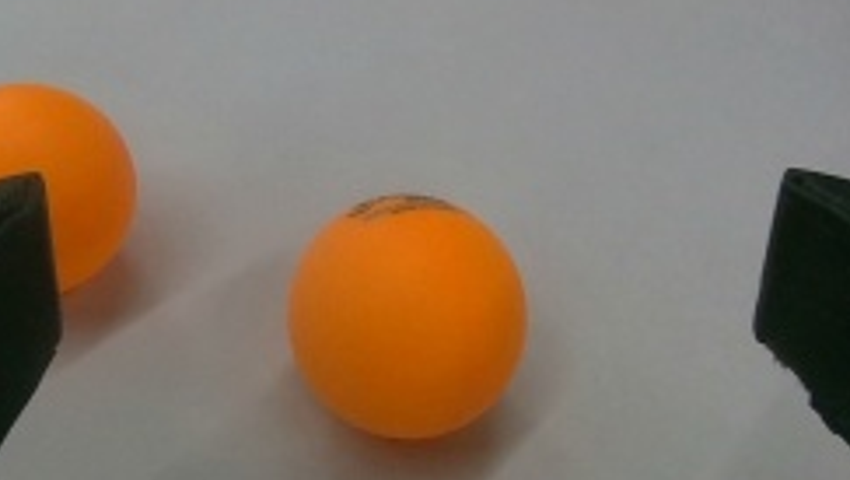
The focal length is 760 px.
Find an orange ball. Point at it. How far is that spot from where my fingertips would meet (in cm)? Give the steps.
Where the fingertips would meet: pixel (393, 205), depth ≈ 11.4 cm
Orange ball: pixel (407, 292), depth ≈ 11.4 cm
Forward = object depth − fingertip depth = 11.4 − 11.4 = 0.0 cm
Right of the fingertips ≈ 0.2 cm
Down from the fingertips ≈ 1.3 cm
Total distance = √(forward² + right² + down²) = √(0.0² + 0.2² + 1.3²) = 1.3 cm
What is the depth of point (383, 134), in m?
0.192
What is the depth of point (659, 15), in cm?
24.1
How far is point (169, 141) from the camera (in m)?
0.184
